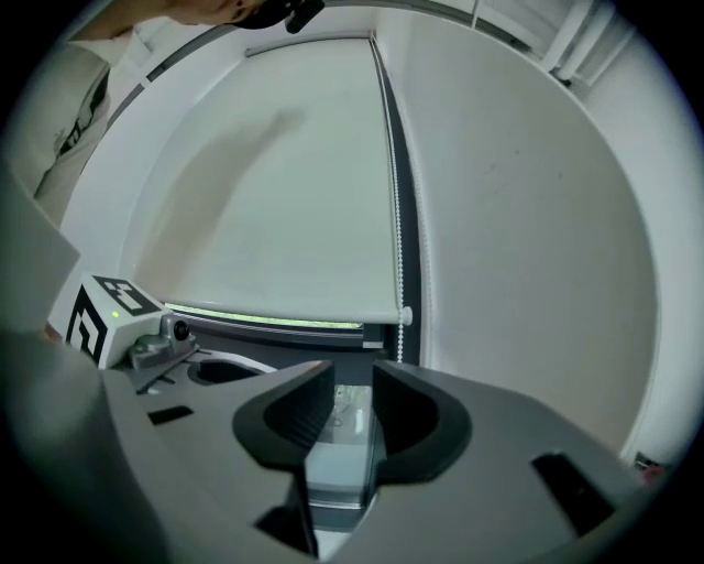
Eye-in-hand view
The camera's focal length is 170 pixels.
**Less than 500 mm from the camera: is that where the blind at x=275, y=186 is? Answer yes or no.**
yes

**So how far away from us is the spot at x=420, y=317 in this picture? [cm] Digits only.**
22.6

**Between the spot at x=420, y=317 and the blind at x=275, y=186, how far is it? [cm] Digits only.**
31.4

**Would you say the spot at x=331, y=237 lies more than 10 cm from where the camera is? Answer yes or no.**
yes

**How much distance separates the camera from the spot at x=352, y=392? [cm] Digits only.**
26.1

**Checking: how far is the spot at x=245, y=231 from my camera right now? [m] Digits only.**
0.233

